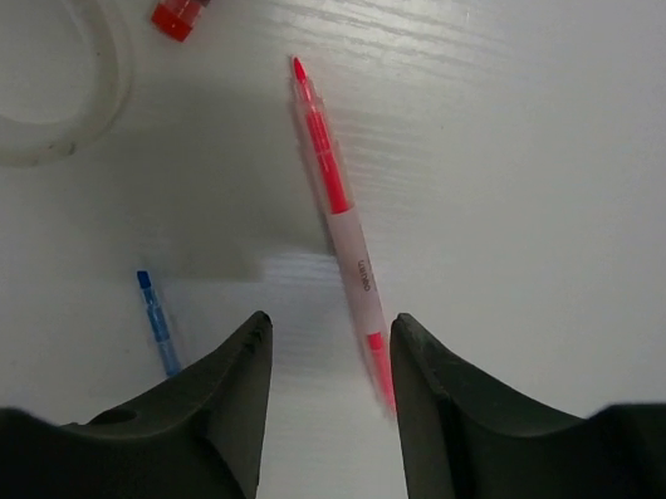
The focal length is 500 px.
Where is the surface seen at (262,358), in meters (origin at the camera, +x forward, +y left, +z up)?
(0.125, 0.018, -0.028)

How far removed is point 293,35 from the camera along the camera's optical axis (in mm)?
131

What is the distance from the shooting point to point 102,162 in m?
0.136

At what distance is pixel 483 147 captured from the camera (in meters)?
0.156

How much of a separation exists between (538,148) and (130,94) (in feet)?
0.407

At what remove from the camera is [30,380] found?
163mm

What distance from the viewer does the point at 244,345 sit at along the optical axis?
0.113m

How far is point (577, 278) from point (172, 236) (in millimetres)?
148

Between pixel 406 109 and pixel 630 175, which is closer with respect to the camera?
pixel 406 109

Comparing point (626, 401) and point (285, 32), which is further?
point (626, 401)

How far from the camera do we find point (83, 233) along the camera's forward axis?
5.67 inches

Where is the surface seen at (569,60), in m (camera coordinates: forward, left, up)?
(0.148, -0.072, 0.057)

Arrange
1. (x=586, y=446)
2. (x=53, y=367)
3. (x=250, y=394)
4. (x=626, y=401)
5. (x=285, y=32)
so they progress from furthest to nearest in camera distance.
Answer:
(x=626, y=401)
(x=53, y=367)
(x=285, y=32)
(x=250, y=394)
(x=586, y=446)

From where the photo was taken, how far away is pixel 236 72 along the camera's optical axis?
13.2 centimetres

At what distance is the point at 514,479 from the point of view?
0.166 ft

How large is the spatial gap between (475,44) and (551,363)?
135mm

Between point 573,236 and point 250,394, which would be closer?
point 250,394

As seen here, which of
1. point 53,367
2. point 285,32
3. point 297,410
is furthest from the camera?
point 297,410

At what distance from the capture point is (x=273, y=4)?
0.415ft

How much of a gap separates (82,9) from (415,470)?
121 millimetres

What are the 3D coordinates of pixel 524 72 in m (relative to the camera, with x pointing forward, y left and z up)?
(0.147, -0.058, 0.053)

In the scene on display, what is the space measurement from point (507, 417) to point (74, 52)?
0.127m
